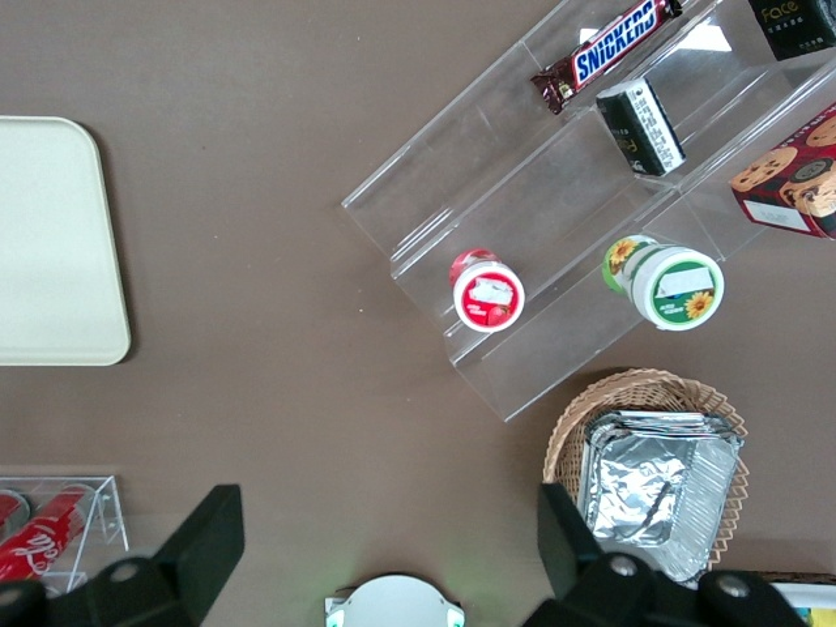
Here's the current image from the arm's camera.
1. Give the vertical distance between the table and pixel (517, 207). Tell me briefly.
Measured up from the table, pixel (517, 207) is at 2 centimetres.
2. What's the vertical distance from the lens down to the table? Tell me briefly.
The camera is 55 centimetres above the table.
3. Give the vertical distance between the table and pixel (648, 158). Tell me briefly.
Measured up from the table, pixel (648, 158) is at 13 centimetres.
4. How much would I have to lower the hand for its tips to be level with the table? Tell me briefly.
The tool tip's height over the table is 41 centimetres.
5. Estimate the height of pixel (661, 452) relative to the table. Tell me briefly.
Pixel (661, 452) is 8 centimetres above the table.
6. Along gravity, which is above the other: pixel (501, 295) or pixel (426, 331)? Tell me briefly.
The one that's higher is pixel (501, 295).
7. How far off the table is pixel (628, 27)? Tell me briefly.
Pixel (628, 27) is 5 centimetres above the table.
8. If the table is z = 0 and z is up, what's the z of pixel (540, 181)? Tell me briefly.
Pixel (540, 181) is 2 centimetres above the table.
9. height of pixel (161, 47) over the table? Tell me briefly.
Pixel (161, 47) is 0 centimetres above the table.
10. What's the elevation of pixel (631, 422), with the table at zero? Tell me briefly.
Relative to the table, the height of pixel (631, 422) is 8 centimetres.
